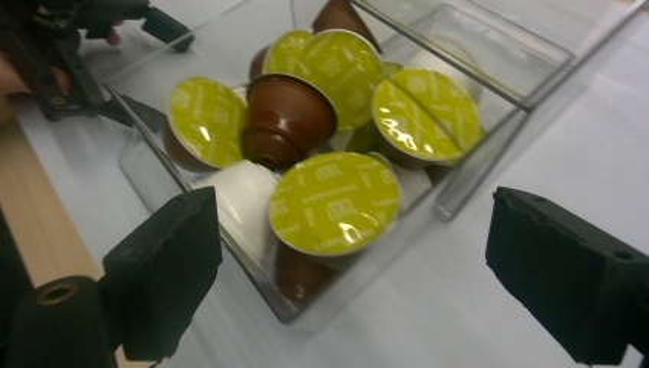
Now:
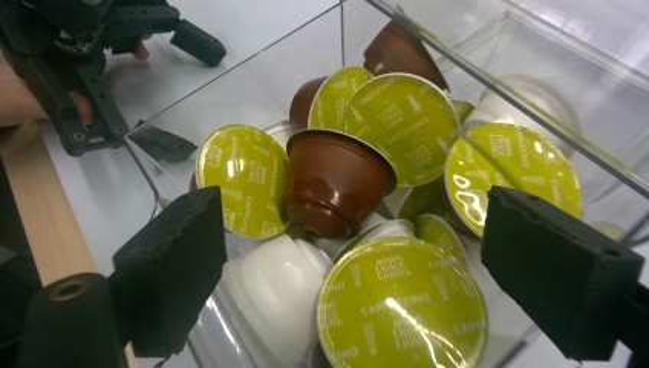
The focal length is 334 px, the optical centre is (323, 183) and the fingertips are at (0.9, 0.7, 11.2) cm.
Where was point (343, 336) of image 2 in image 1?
[289, 219]
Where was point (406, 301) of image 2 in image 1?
[338, 191]
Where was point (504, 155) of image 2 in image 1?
[419, 91]
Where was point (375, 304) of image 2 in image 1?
[315, 195]
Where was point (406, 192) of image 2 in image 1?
[348, 134]
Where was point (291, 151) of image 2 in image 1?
[249, 96]
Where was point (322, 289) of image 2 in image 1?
[273, 191]
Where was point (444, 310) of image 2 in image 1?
[367, 194]
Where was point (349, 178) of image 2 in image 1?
[295, 110]
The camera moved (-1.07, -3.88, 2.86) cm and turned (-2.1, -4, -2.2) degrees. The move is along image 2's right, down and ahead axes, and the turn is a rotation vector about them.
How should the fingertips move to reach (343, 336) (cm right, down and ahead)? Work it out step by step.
In image 1: (289, 219)
Lens distortion: small
Without the rotation = (289, 219) rotated by (2.1, 4, 2.2) degrees = (311, 206)
Parallax in y = 206 − 336 = -130 px
Pixels from centre = 206 − 183 = 23 px
Depth = (focal length × move down − pixels from centre × move ahead) / parallax = (334 × (-3.88) − 23 × 2.86) / (-130) = (-1295.92 − 65.78) / (-130) = -1361.7 / (-130) = 10.5 cm
Right of the camera = (x − centre x) × depth / focal length = (343 − 323) × 10.5 / 334 = 0.6 cm
Down from the camera = (y − centre y) × depth / focal length = (336 − 183) × 10.5 / 334 = 4.8 cm
From the fingertips = (right, down, depth) − fingertips = (0.6, 4.8, 10.5) − (0.9, 0.7, 11.2) = (-0.3, 4.1, -0.7) cm
Between the fingers? no
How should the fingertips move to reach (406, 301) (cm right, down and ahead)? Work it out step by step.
In image 1: (338, 191)
Lens distortion: small
Without the rotation = (338, 191) rotated by (2.1, 4, 2.2) degrees = (361, 180)
Parallax in y = 180 − 301 = -121 px
Pixels from centre = 180 − 183 = -3 px
Depth = (focal length × move down − pixels from centre × move ahead) / parallax = (334 × (-3.88) − (-3) × 2.86) / (-121) = (-1295.92 − (-8.58)) / (-121) = -1287.34 / (-121) = 10.6 cm
Right of the camera = (x − centre x) × depth / focal length = (406 − 323) × 10.6 / 334 = 2.6 cm
Down from the camera = (y − centre y) × depth / focal length = (301 − 183) × 10.6 / 334 = 3.7 cm
From the fingertips = (right, down, depth) − fingertips = (2.6, 3.7, 10.6) − (0.9, 0.7, 11.2) = (1.7, 3.0, -0.6) cm
Between the fingers? no
